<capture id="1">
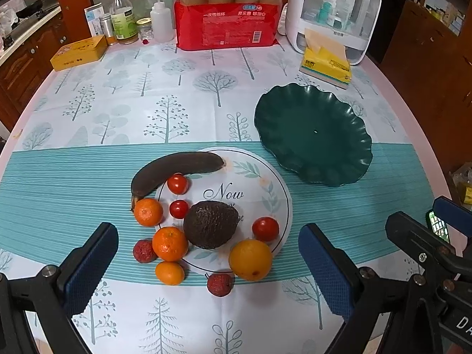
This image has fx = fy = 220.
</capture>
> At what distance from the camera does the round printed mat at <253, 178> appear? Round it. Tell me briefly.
Maybe 33 cm.
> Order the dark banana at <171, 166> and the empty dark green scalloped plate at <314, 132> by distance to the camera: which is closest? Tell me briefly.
The dark banana is in front.
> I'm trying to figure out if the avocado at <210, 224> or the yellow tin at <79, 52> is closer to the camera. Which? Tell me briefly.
The avocado is nearer.
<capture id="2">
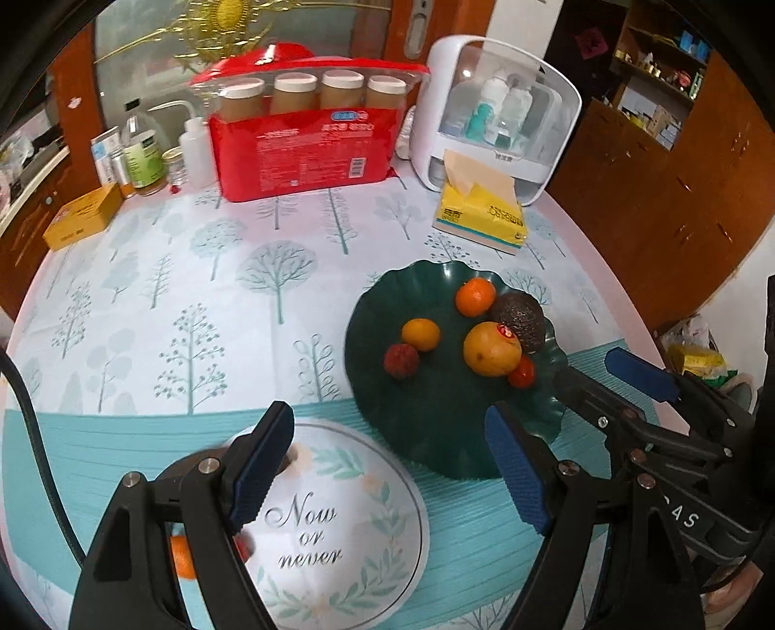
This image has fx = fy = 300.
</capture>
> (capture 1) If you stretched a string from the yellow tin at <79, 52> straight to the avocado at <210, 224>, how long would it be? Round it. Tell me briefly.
It comes to 63 cm.
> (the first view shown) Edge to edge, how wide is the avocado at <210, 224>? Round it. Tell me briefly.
Around 6 cm, I'd say.
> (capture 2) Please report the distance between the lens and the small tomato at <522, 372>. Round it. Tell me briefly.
Looks like 27 cm.
